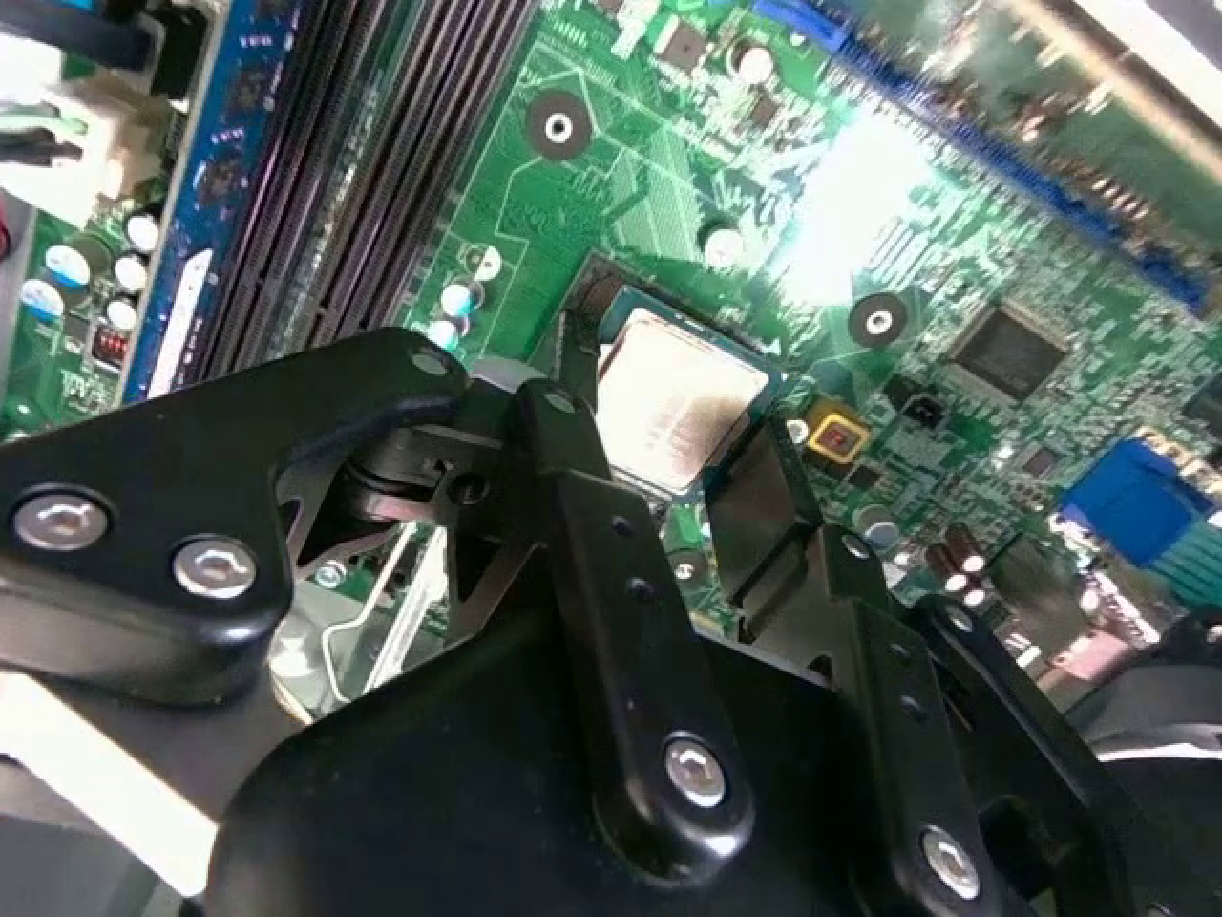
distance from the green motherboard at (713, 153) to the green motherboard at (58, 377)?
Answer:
15 cm
